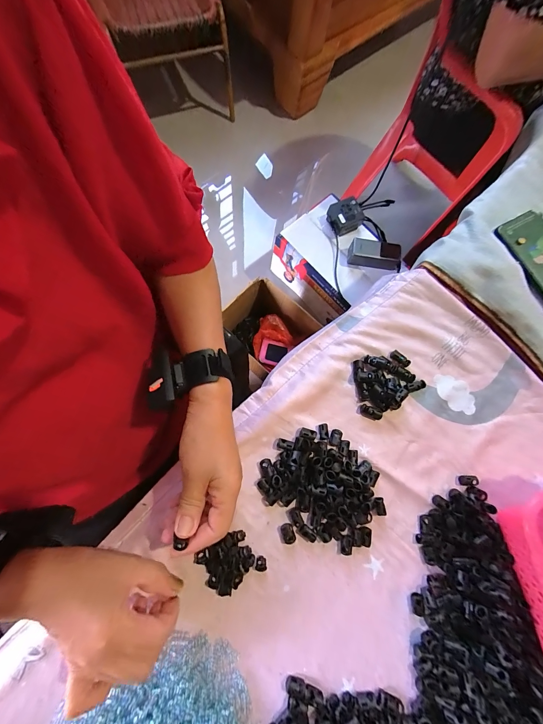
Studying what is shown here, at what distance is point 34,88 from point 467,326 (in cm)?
48.6

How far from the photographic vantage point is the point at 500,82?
20.00 inches

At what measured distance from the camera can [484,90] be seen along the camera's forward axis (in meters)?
0.52

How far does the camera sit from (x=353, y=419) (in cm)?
37.6

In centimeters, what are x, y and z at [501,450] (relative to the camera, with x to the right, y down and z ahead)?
(30.6, 11.8, 38.0)

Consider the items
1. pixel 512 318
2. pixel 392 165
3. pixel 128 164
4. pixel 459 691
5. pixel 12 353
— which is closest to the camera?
pixel 128 164

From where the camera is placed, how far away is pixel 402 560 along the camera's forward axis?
34.2 centimetres

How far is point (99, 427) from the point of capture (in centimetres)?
33.9

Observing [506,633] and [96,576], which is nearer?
[96,576]

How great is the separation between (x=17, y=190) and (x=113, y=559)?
0.30 meters

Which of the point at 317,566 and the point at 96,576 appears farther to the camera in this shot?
the point at 317,566

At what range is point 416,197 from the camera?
1027mm

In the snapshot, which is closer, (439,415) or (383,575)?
(383,575)

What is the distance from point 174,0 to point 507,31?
846 mm

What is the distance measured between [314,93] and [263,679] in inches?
60.65

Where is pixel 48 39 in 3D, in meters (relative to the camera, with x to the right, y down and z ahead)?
(-0.101, -0.147, 0.126)

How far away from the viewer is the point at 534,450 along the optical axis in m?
0.39

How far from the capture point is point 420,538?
349 millimetres

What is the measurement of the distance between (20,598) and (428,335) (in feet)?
1.71

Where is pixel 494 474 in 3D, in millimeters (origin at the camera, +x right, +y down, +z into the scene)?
(292, 147, 375)

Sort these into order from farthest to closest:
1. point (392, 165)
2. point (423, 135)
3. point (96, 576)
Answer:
point (392, 165) > point (423, 135) > point (96, 576)

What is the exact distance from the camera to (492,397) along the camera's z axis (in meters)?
0.39

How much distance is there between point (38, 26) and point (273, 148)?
140.0cm
